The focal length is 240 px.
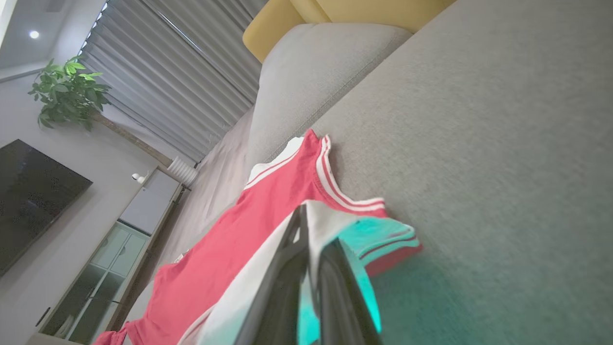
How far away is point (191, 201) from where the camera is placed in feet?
8.760

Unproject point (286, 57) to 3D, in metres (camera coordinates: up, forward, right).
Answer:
(0.598, 1.296, -0.105)

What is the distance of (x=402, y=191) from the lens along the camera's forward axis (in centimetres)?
19.0

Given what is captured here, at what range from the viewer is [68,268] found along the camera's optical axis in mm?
1828

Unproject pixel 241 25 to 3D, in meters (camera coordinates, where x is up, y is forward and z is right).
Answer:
(1.898, 3.225, -0.844)

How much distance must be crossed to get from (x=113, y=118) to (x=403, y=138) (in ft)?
13.699

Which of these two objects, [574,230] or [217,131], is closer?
[574,230]

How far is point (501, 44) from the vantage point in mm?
219

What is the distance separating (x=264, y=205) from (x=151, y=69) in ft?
12.952

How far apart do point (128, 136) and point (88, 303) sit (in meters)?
2.224

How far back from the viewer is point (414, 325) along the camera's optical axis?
130 millimetres

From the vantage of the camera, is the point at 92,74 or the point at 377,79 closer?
the point at 377,79

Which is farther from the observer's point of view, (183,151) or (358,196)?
(183,151)

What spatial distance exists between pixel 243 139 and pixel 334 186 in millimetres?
2592

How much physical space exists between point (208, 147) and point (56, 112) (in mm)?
1827

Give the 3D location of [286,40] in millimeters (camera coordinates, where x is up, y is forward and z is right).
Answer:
(1073, 2031, -164)

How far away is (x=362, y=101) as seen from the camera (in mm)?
337

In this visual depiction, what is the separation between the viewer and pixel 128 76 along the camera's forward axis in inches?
132.05

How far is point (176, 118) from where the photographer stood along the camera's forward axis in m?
3.693

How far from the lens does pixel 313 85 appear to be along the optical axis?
2.085ft

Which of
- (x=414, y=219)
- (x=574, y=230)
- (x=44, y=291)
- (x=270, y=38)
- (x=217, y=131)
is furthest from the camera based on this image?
(x=217, y=131)

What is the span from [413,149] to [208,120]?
397.8 centimetres

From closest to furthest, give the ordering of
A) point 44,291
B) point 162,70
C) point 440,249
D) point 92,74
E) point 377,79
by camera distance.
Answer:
point 440,249, point 377,79, point 44,291, point 92,74, point 162,70
